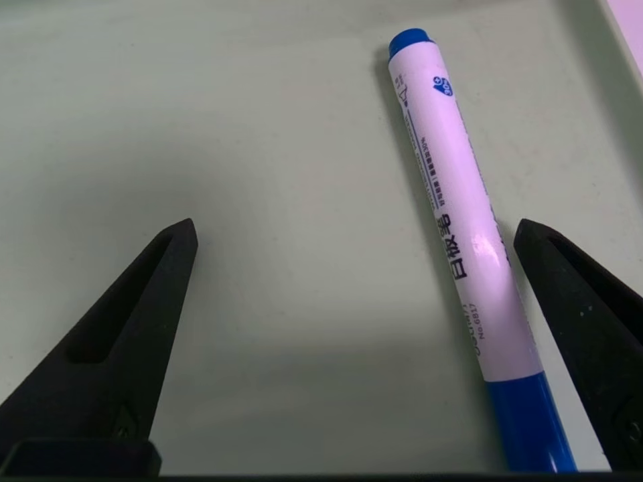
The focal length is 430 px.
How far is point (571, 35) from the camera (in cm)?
14.9
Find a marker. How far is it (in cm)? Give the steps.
Position in the image: (464, 228)
Opposite edges: (449, 264), (504, 246)
Size in the image = √((504 − 449)² + (264 − 246)²) = 58 px
Physical size ≈ 1.6 cm
Distance from the camera = focal length × physical size ÷ size in the image = 430 × 1.6 ÷ 58 = 11.9 cm
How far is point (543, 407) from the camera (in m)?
0.109
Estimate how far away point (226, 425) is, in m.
0.121
